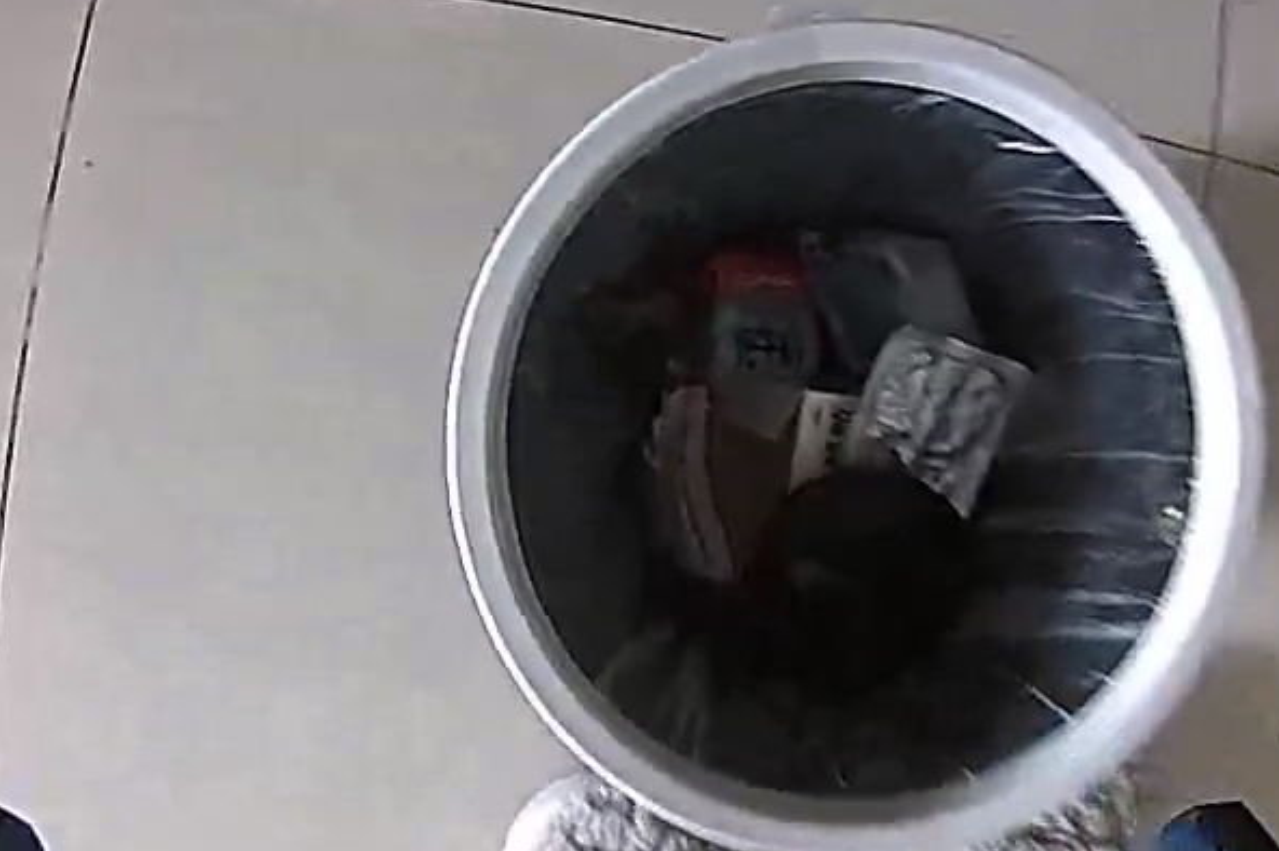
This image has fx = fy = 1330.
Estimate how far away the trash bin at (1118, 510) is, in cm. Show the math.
True span ≈ 24.3 cm
Edges: (708, 835), (991, 48)
Span in the image = sqrt((991 - 708)^2 + (835 - 48)^2) = 836 px
Depth = focal length * true span / span in the image = 1330 * 24.3 / 836 = 38.7 cm
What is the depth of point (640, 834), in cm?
58.0
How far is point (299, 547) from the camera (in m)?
0.623
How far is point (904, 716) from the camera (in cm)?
44.6
